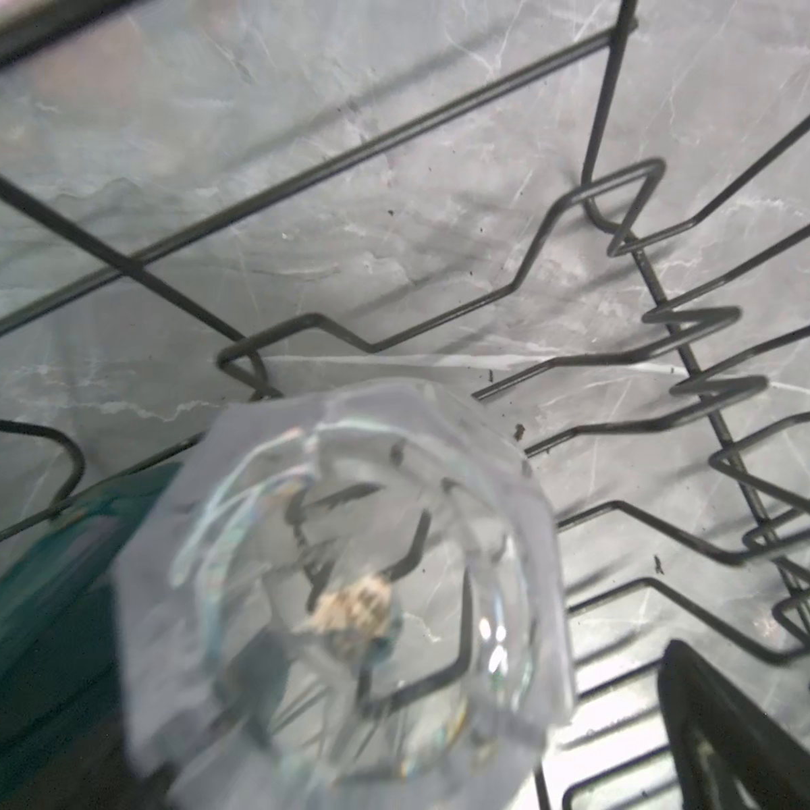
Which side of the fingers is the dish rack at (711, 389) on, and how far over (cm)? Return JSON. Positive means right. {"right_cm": 10.7}
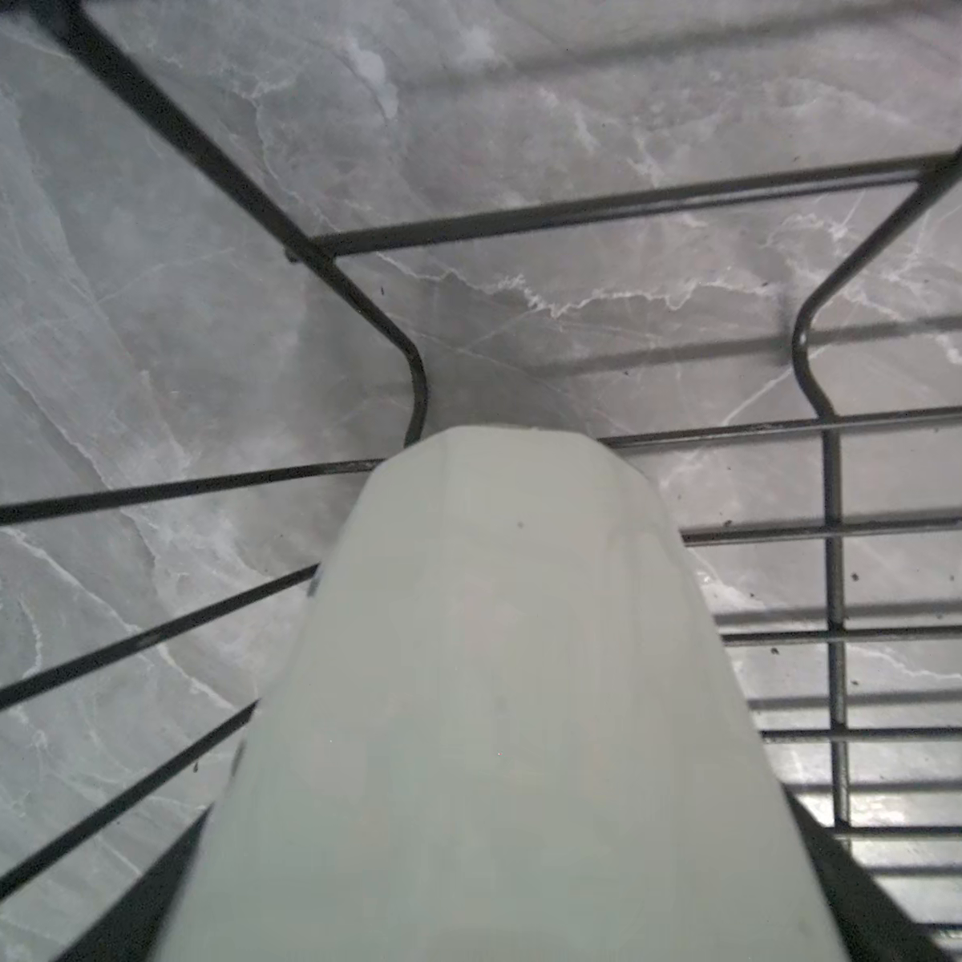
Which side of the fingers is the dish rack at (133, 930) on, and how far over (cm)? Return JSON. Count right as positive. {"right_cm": -4.2}
